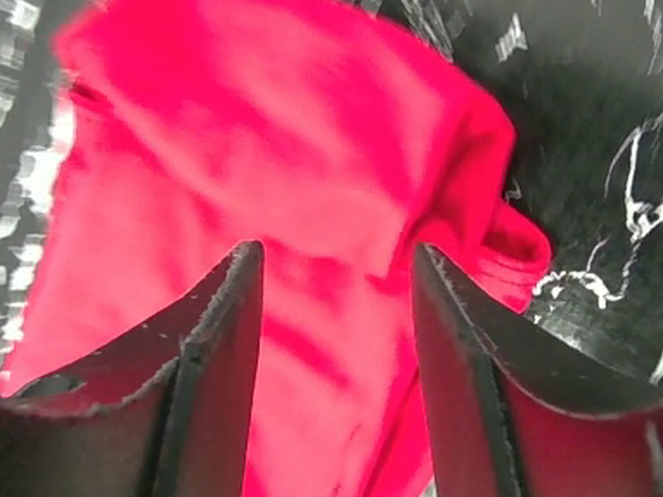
**Where is the shirt at x=250, y=129 left-right relative to the gripper fingers, and how far in millimeters?**
35 millimetres left

**How much further along its pointing direction must the tool tip go to reach the level of the shirt at x=250, y=129 in millimeters?**
110 millimetres

